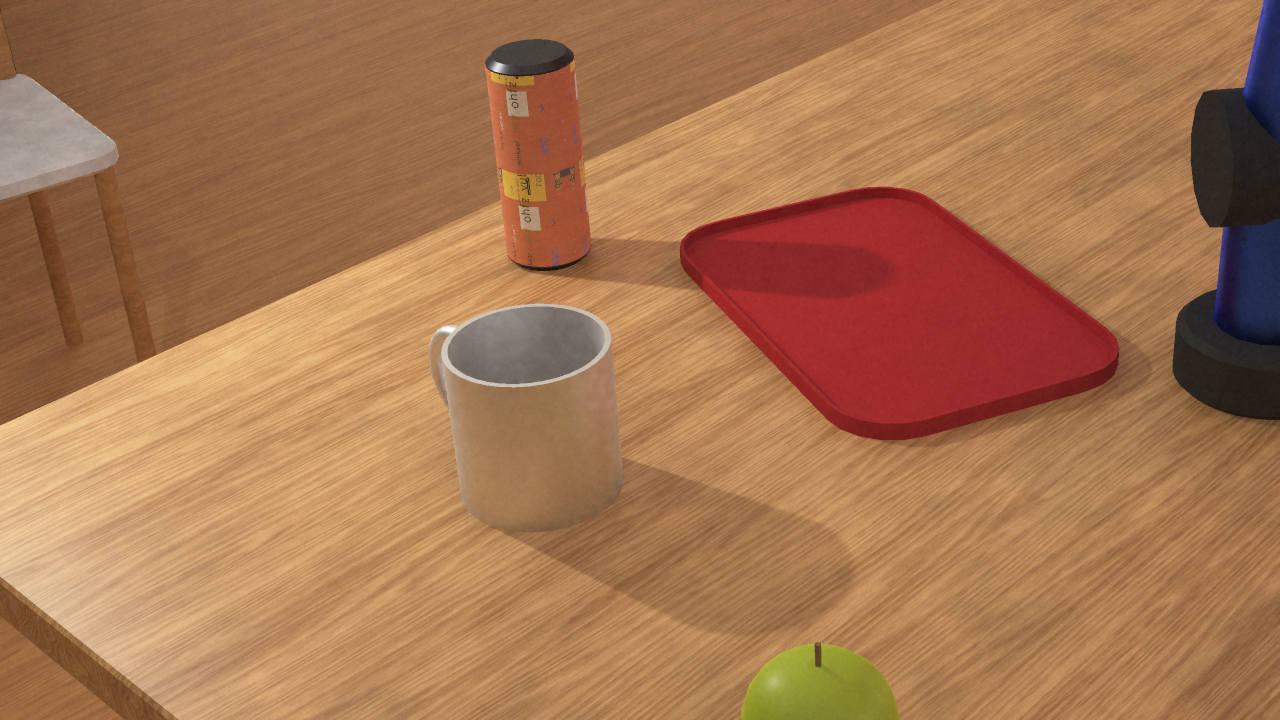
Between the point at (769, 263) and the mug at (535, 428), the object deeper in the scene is the point at (769, 263).
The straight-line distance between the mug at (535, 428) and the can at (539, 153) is 27.8 cm.
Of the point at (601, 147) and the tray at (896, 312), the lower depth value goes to the tray at (896, 312).
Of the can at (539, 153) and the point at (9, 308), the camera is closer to the can at (539, 153).
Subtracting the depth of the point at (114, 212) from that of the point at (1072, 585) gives -167.5 cm.
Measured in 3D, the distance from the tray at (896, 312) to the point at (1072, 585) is 26.4 cm.
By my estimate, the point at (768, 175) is 122.0 cm from the camera.
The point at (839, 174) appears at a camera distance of 121.3 cm.
